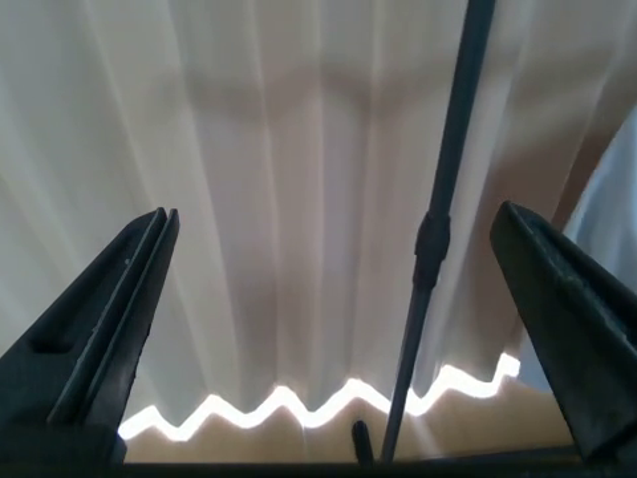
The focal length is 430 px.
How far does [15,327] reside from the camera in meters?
0.746

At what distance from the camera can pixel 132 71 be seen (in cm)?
49.3

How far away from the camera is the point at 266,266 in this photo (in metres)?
0.728

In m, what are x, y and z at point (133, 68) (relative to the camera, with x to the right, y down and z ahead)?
(-0.216, -0.199, 0.491)

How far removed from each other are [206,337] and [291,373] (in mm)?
219

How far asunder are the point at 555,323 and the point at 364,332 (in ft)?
2.425

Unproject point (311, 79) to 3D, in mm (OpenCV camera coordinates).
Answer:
(-9, -196, 526)

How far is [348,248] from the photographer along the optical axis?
722 millimetres

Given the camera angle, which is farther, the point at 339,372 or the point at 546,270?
the point at 339,372

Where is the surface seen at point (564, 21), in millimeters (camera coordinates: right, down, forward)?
(298, -263, 527)

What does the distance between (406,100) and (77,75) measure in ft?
1.316

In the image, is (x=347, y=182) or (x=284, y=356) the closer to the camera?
(x=347, y=182)

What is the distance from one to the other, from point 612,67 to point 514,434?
837 mm

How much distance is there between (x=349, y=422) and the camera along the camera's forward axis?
1.052 meters

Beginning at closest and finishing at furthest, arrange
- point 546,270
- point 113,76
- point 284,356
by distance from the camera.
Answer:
point 546,270 → point 113,76 → point 284,356

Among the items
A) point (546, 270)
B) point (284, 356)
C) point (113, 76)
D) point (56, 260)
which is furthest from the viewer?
point (284, 356)

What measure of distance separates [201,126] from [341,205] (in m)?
0.235

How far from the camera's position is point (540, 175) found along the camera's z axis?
0.679 meters

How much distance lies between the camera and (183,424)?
3.456 feet

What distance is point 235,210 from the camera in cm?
64.4

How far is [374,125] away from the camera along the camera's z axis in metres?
0.576

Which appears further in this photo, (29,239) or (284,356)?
(284,356)

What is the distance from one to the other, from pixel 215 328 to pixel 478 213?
51.8 centimetres
